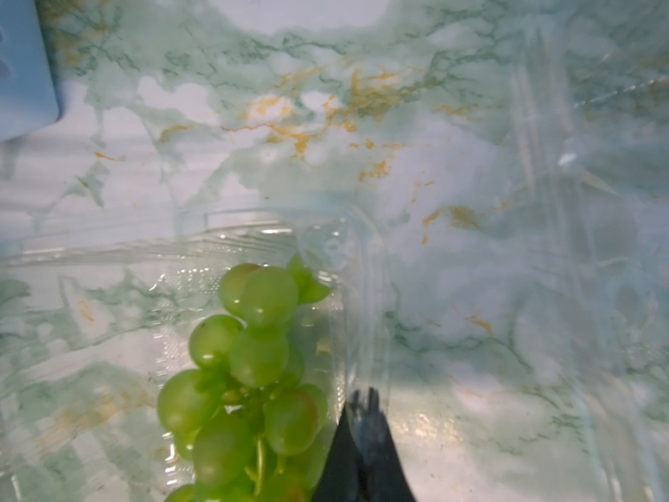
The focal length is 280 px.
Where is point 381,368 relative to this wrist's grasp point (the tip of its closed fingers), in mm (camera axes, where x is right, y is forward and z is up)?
(14, 25, 2)

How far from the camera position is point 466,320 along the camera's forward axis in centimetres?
11.3

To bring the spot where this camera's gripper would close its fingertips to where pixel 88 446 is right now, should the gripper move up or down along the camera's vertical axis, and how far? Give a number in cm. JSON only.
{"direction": "down", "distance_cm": 4.4}

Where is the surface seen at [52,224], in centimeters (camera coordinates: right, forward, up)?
(-14.3, 15.3, 1.3)

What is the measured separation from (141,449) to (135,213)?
10.8 cm

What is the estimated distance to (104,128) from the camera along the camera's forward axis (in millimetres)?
145

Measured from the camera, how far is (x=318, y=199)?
0.12m

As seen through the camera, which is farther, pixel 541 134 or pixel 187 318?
pixel 187 318

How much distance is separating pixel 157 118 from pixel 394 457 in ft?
0.53

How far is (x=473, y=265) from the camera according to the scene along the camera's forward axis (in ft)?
0.37

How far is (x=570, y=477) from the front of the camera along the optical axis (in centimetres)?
10.7

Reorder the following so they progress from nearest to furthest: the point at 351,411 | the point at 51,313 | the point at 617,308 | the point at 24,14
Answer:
the point at 351,411 → the point at 617,308 → the point at 24,14 → the point at 51,313

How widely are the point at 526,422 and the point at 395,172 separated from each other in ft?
0.36

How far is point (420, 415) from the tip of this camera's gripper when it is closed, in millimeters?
41

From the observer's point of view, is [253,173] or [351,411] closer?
[351,411]

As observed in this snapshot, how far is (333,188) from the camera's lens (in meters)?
0.12

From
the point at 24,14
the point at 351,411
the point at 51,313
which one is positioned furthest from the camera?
the point at 51,313

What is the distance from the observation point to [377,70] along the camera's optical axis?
0.383 feet

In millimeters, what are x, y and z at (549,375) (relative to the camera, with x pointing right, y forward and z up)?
(86, 107, -46)

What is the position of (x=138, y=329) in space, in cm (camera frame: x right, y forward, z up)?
(-9.5, 14.5, -3.6)

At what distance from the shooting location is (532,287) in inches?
4.23

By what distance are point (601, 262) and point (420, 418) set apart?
0.304 feet

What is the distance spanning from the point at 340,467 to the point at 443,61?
0.13 meters

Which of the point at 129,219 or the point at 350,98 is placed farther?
the point at 129,219

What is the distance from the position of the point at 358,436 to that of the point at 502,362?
7.5 centimetres

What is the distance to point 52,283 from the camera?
6.06 inches

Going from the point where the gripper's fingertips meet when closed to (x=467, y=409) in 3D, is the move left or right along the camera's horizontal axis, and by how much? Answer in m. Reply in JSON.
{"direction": "right", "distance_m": 0.048}
